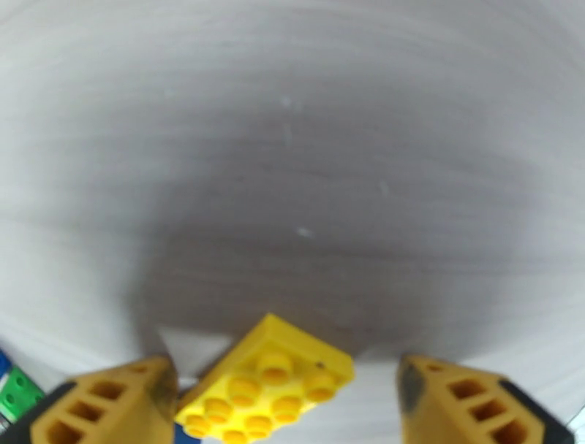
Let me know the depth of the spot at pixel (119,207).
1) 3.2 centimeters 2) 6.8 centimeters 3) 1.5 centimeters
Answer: 2
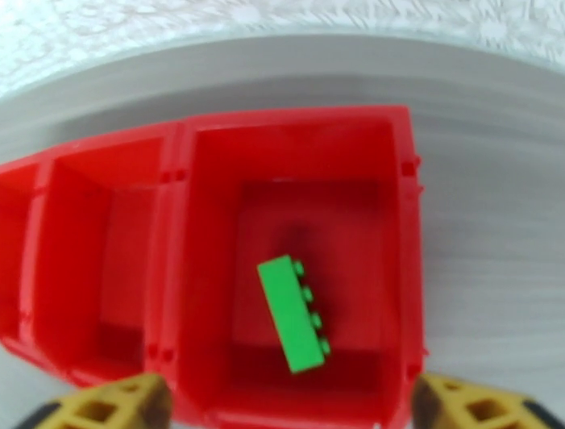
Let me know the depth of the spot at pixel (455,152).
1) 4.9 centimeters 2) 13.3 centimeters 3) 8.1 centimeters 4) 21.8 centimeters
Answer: 4
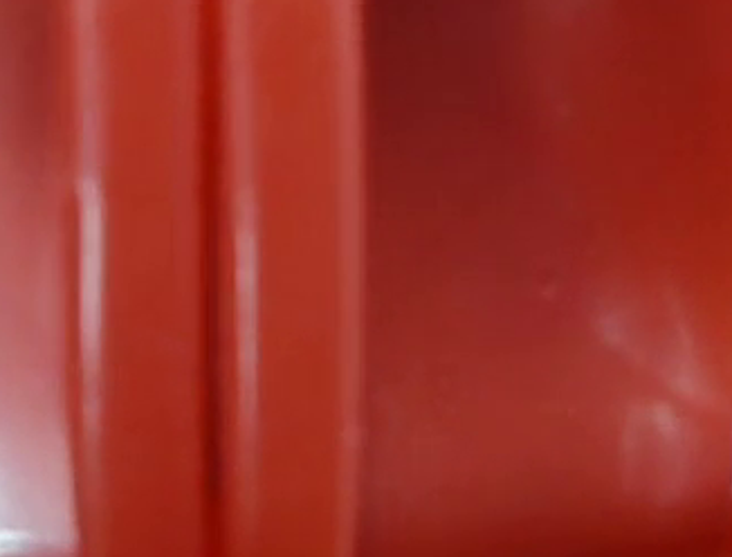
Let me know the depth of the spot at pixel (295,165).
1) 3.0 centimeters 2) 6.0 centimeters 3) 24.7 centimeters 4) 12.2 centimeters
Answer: 2
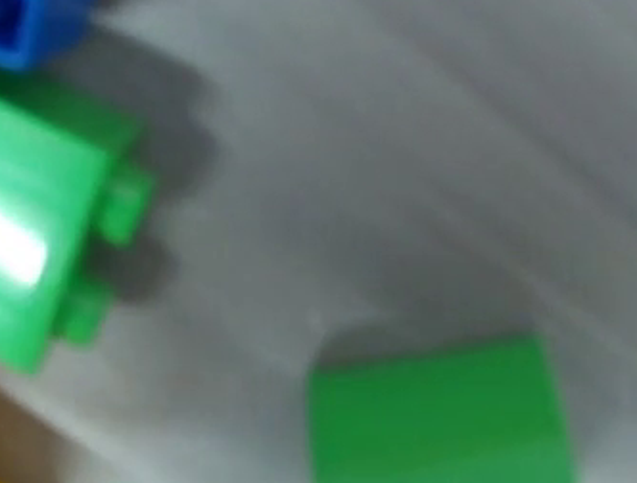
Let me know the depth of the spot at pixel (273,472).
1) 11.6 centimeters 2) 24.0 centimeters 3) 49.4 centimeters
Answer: 1
